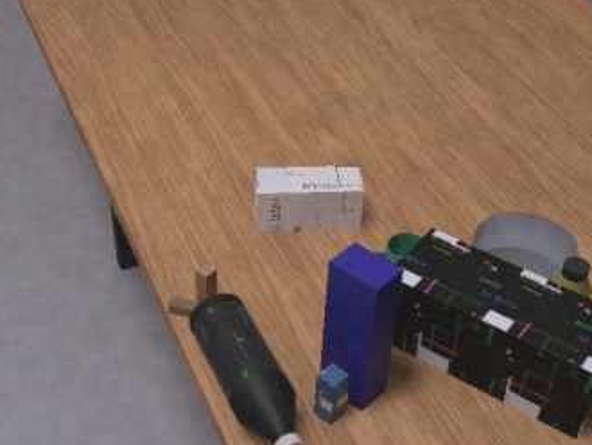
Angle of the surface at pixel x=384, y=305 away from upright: 0°
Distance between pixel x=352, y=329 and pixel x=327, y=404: 0.093 metres
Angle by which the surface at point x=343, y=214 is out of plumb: 0°
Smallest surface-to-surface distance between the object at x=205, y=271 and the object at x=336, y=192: 0.137 metres
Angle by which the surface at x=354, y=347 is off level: 90°
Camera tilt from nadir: 51°
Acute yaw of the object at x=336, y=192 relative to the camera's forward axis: 84°
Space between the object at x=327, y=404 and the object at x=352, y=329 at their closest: 0.014 metres
